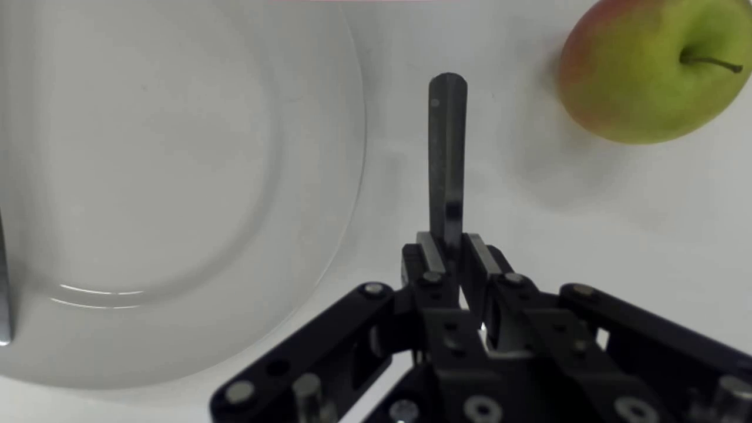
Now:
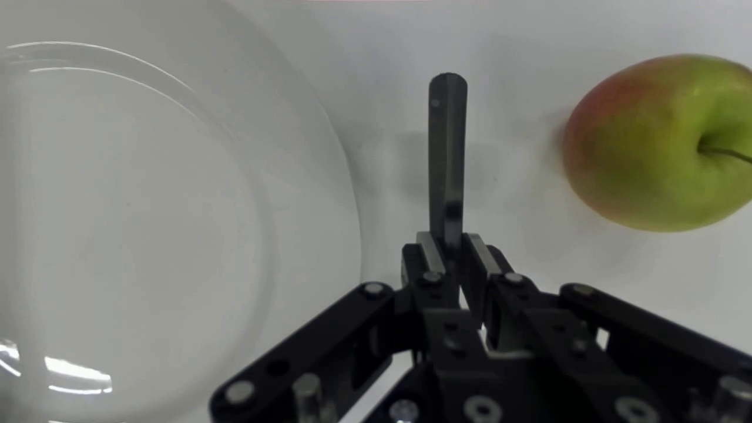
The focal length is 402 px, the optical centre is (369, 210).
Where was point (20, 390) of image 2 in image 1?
[33, 257]
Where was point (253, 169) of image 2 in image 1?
[266, 64]
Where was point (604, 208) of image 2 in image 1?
[591, 118]
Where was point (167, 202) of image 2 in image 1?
[182, 90]
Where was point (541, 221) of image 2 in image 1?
[532, 142]
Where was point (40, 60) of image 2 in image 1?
out of view
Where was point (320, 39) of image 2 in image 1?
out of view
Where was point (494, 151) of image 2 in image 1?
[495, 70]
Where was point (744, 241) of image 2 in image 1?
[716, 175]
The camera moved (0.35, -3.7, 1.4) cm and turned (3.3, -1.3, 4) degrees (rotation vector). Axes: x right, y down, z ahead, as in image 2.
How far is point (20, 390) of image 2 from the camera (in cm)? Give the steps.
In image 1: (33, 257)
Lens distortion: small
Corrected for the turn = (33, 257) rotated by (-3.3, 1.3, -4) degrees = (50, 302)
Parallax in y = 302 - 390 = -88 px
Pixels from centre = 302 - 210 = 92 px
Depth = (focal length * move down - pixels from centre * move ahead) / parallax = (402 * (-3.7) - 92 * 1.4) / (-88) = (-1487.4 - 128.8) / (-88) = -1616.2 / (-88) = 18.4 cm
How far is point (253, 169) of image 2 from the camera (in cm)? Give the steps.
In image 1: (266, 64)
Lens distortion: small
Corrected for the turn = (266, 64) rotated by (-3.3, 1.3, -4) degrees = (269, 97)
Parallax in y = 97 - 169 = -72 px
Pixels from centre = 97 - 210 = -113 px
Depth = (focal length * move down - pixels from centre * move ahead) / parallax = (402 * (-3.7) - (-113) * 1.4) / (-72) = (-1487.4 - (-158.2)) / (-72) = -1329.2 / (-72) = 18.5 cm
